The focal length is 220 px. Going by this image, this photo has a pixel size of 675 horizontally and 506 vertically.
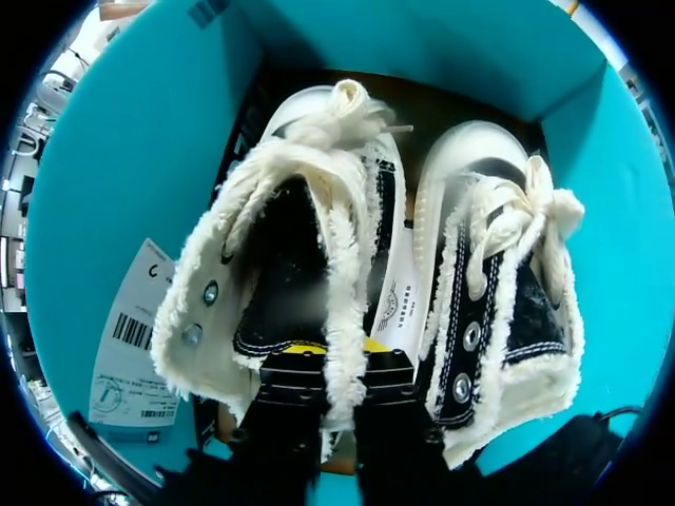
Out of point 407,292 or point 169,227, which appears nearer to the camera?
point 169,227

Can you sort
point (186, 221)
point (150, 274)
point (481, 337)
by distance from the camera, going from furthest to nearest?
1. point (186, 221)
2. point (150, 274)
3. point (481, 337)

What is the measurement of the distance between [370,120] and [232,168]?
0.324 ft

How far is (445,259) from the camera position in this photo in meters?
0.099

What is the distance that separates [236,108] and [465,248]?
16.6 cm

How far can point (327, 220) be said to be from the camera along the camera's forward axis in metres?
0.070

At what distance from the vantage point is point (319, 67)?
0.492 ft

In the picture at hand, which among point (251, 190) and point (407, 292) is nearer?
point (251, 190)

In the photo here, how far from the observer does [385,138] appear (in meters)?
0.106

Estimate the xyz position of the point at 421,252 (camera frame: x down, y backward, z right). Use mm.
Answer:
(1, -129, 49)

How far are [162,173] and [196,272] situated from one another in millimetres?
64

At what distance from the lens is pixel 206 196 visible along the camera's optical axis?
0.379ft

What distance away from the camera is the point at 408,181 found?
153 millimetres

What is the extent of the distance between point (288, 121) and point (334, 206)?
0.225 ft

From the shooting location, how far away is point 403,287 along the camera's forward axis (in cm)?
14.8

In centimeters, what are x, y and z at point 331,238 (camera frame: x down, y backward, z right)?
(-0.4, -6.9, -0.3)

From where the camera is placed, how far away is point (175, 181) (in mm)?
89

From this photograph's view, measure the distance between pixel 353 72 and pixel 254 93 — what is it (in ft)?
0.296

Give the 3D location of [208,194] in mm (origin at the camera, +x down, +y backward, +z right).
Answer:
(-35, -117, -82)

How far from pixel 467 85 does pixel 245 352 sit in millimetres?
253

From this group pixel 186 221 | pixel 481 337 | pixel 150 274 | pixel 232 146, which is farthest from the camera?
pixel 232 146

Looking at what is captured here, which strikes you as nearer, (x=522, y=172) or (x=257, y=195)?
(x=257, y=195)

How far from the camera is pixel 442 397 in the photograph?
0.068 meters
